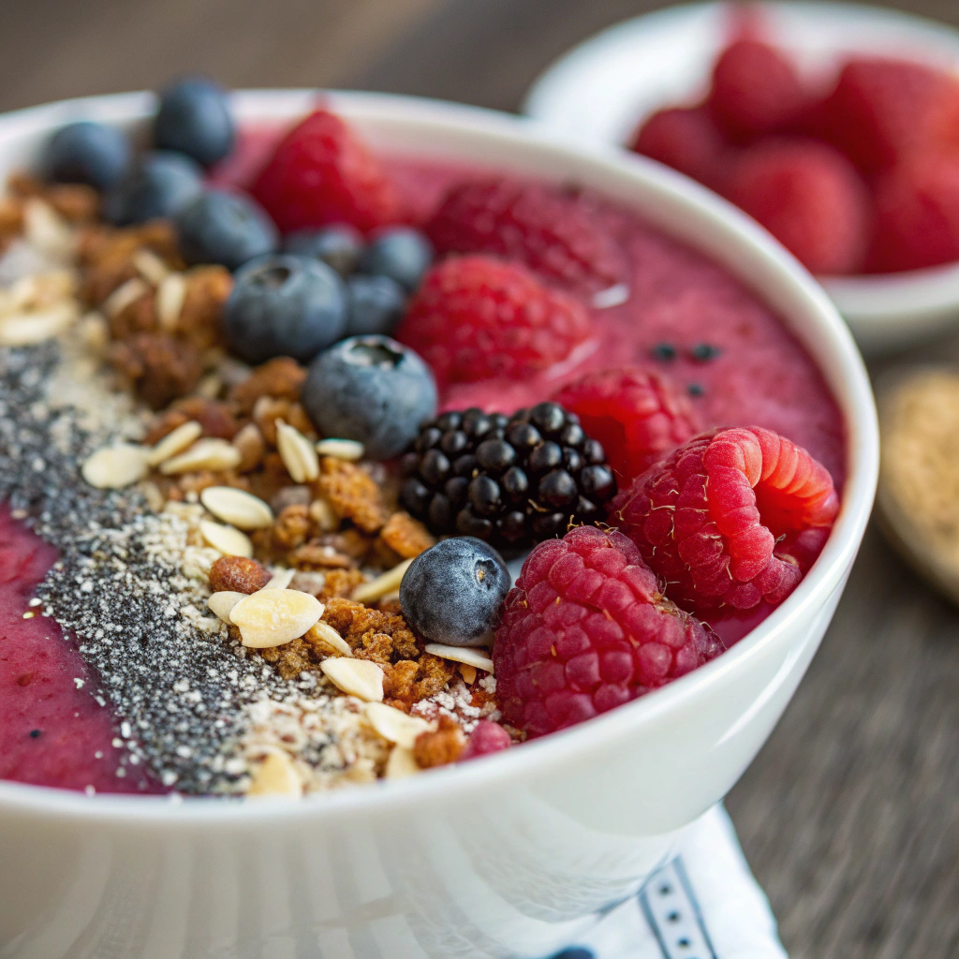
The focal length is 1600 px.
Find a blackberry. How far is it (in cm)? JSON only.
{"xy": [506, 476], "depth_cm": 18.3}
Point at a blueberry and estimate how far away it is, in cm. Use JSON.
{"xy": [371, 394], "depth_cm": 19.2}
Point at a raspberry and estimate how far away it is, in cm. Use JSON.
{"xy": [730, 517], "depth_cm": 17.0}
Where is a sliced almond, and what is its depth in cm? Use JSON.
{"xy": [276, 616], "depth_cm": 17.2}
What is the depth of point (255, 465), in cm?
19.7
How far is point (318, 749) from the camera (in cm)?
16.1
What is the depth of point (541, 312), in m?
0.209
